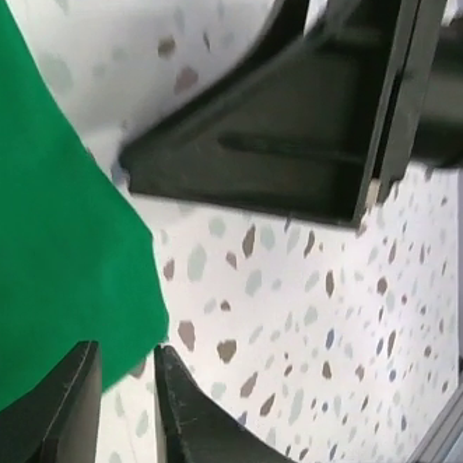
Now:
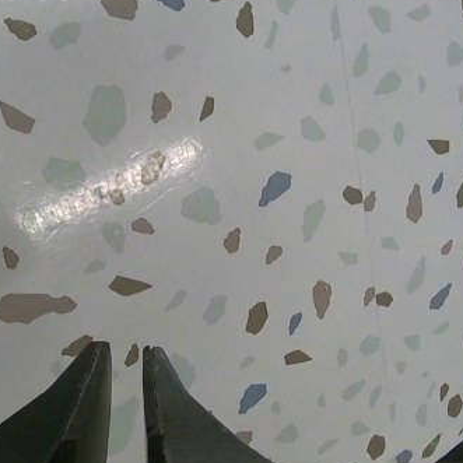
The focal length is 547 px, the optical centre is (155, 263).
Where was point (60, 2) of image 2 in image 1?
out of view
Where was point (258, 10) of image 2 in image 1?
hidden
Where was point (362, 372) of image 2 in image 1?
out of view
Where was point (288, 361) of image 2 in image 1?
out of view
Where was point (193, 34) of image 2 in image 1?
out of view
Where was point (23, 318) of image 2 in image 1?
out of view
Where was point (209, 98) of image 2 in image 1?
out of view
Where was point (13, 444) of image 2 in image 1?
on the gripper
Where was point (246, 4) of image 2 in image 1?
hidden
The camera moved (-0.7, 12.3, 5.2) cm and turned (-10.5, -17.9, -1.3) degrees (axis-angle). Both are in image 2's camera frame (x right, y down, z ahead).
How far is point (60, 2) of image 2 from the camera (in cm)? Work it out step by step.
Same point in image 1: out of view, so can't triangulate
Depth by eye ≈ 17.8 cm
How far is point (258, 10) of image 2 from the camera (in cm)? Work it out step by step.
Same point in image 1: hidden, so can't triangulate
Depth by eye ≈ 21.1 cm
